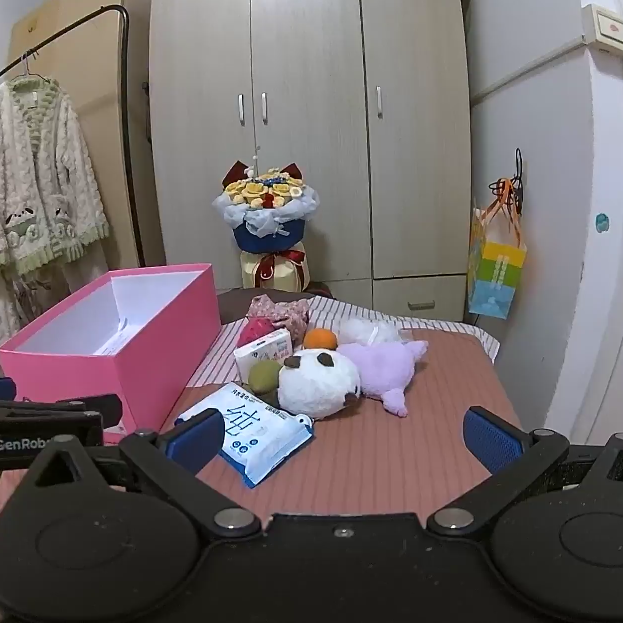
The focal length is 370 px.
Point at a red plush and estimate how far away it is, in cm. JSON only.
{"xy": [258, 327], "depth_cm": 47.7}
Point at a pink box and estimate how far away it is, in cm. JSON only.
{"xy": [128, 356], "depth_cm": 30.8}
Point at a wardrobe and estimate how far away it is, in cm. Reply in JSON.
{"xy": [342, 77], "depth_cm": 96.2}
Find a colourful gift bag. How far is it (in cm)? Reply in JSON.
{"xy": [497, 257], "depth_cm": 79.4}
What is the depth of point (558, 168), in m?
0.630
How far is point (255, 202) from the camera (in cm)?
86.6
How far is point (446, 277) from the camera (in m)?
1.273
